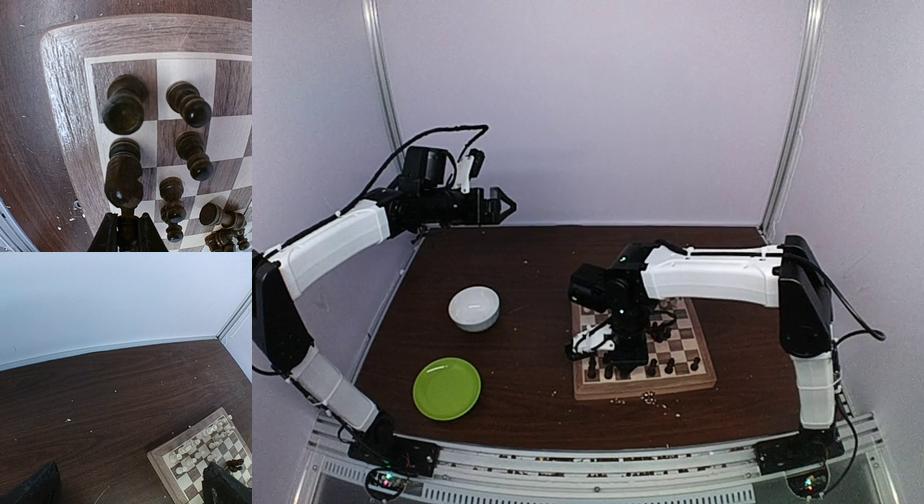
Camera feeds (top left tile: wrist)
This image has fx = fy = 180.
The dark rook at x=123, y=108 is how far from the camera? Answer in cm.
About 6 cm.
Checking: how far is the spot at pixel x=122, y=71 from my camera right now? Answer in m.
About 0.08 m.
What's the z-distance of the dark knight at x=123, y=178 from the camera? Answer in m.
About 0.07 m.
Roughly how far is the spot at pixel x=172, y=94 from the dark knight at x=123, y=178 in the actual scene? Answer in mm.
About 42 mm.
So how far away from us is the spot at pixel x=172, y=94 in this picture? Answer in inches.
About 3 in.
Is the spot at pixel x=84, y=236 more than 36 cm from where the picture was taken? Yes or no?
No.
